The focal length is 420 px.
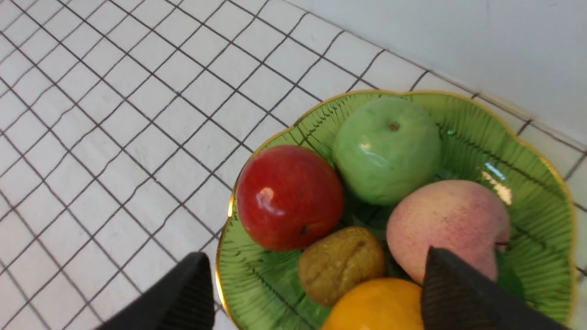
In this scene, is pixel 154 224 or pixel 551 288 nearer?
pixel 551 288

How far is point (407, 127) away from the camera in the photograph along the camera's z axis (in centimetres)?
28.9

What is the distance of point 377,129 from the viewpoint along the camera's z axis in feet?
0.965

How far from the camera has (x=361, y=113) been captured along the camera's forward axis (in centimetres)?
30.7

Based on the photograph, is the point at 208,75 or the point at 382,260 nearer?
the point at 382,260

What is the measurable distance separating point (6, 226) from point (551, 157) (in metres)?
0.496

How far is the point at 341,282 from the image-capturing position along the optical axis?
0.281m

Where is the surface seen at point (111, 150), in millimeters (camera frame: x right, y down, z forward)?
(-193, -23, 422)

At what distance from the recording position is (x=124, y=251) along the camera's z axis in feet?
1.228

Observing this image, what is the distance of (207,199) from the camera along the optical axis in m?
0.383

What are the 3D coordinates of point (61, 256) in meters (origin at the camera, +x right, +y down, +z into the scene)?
(-0.221, 0.077, 0.384)

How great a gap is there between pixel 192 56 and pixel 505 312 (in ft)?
1.428

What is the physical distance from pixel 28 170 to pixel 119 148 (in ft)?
0.338

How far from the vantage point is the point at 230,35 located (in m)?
0.458

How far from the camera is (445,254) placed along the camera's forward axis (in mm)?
108

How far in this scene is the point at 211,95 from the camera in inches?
16.94

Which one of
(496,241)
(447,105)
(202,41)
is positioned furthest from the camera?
(202,41)

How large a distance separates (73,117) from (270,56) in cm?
22.1

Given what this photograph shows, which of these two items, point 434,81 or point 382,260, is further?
point 434,81

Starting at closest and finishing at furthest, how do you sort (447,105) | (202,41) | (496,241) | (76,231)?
1. (496,241)
2. (447,105)
3. (76,231)
4. (202,41)

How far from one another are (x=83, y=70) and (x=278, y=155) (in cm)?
30.9

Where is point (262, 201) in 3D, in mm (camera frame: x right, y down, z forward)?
(-27, 20, 283)

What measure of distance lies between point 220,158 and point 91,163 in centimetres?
13.6
